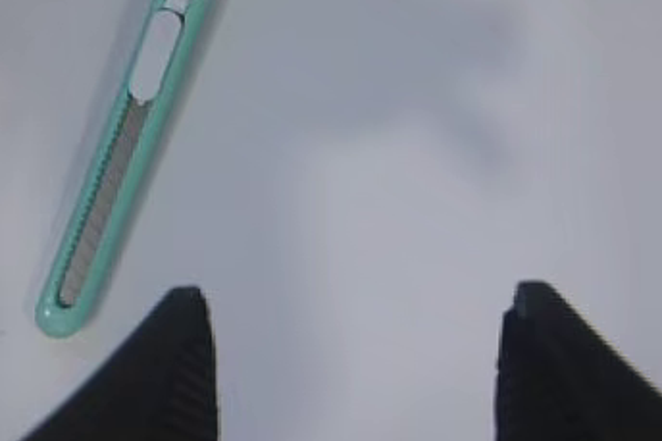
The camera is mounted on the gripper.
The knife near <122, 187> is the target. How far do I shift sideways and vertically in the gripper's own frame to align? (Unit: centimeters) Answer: left by 6.8 centimeters / down by 6.7 centimeters
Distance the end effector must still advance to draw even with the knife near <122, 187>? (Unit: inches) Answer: 6.2 inches
